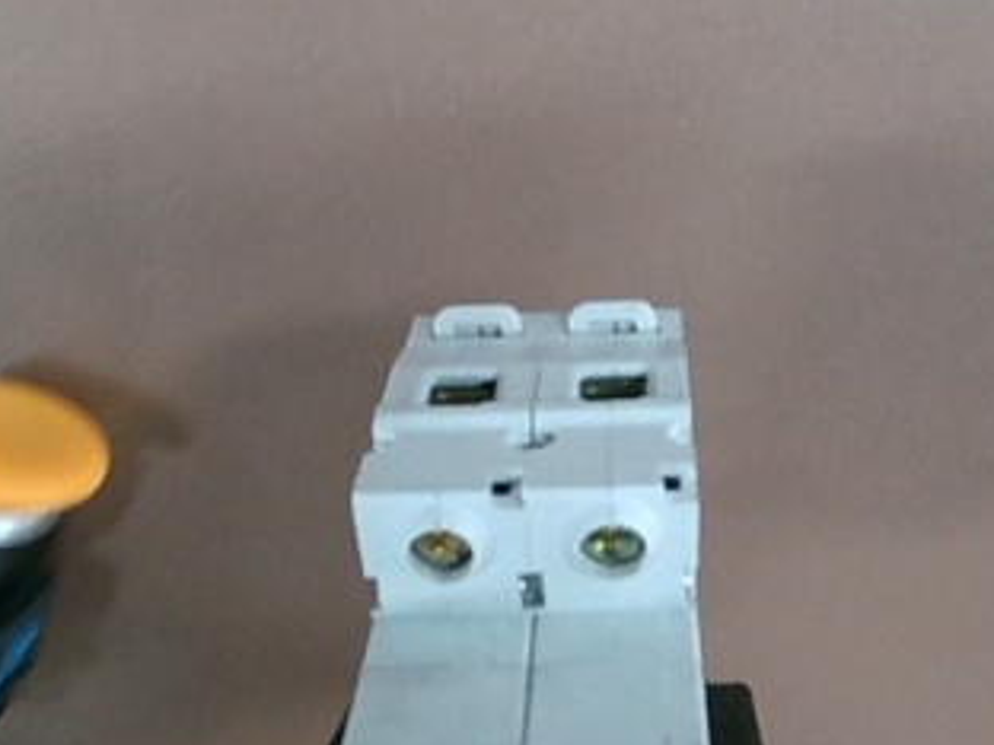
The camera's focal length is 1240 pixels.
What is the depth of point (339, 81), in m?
0.25
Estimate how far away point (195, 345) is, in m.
0.26
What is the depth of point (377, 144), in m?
0.25
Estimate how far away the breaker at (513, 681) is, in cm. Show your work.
Actual size ≈ 3.4 cm
Endpoints: (361, 681), (702, 681)
Size in the image = 702 − 361 = 341 px
Distance from the camera = focal length × actual size ÷ size in the image = 1240 × 3.4 ÷ 341 = 12.4 cm
